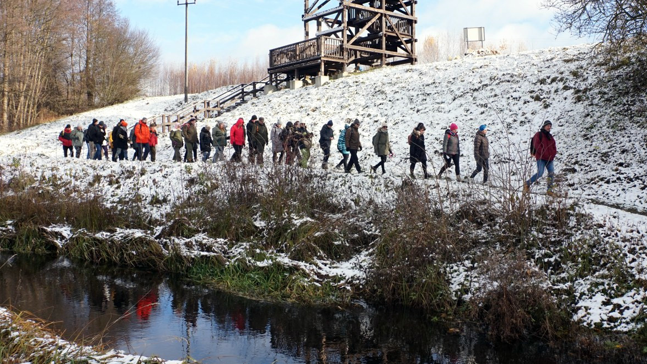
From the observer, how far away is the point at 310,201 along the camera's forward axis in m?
12.4

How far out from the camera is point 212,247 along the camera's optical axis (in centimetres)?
1185

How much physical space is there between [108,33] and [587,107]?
37.8 metres

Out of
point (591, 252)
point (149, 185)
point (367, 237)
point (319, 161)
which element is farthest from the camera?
point (319, 161)

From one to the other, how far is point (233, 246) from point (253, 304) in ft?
6.43

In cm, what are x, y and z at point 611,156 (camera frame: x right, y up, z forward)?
(815, 71, 1493)

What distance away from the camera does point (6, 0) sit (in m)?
33.6

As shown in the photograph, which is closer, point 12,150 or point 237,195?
point 237,195

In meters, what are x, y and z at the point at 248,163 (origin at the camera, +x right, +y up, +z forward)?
(-1.79, 0.44, 13.47)

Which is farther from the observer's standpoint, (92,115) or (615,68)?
(92,115)

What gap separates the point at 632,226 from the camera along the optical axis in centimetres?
961

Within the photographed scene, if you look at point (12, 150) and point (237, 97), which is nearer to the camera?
point (12, 150)

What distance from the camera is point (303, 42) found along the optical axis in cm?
3050

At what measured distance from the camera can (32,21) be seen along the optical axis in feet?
118

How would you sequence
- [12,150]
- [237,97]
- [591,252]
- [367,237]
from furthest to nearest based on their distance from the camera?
[237,97]
[12,150]
[367,237]
[591,252]

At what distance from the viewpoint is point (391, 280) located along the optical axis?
32.1 feet

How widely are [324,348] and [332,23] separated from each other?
985 inches

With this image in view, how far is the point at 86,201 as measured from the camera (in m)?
14.1

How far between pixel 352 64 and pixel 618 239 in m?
23.7

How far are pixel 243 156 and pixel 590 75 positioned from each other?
13185 millimetres

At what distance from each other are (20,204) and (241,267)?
7.05 m

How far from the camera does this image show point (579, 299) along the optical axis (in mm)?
8524

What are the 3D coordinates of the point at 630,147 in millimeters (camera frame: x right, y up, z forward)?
(8709, 966, 14923)
